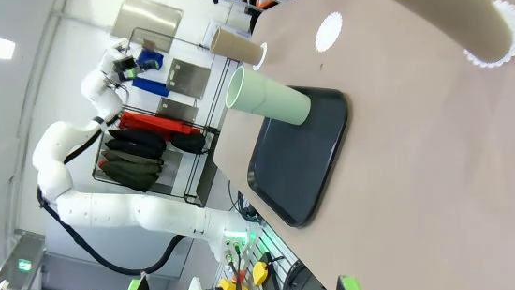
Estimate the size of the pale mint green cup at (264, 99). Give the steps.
Real size ≈ 17.1 cm
Opposite edges: (230, 84), (306, 118)
Apparent size = √((306 − 230)² + (118 − 84)²) = 83 px
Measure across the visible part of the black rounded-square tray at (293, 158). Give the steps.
Real size ≈ 26.5 cm
Opposite edges: (274, 210), (318, 88)
Apparent size = √((318 − 274)² + (210 − 88)²) = 130 px
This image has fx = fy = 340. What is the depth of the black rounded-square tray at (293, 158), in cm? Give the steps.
Distance from the camera = focal length × real size ÷ apparent size = 340 × 26.5 ÷ 130 = 69.3 cm
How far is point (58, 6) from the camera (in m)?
3.514
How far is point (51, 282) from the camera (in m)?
4.611
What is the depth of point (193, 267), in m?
4.022
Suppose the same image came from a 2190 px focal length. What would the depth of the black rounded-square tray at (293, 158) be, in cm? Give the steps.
Distance from the camera = focal length × real size ÷ apparent size = 2190 × 26.5 ÷ 130 = 446.4 cm
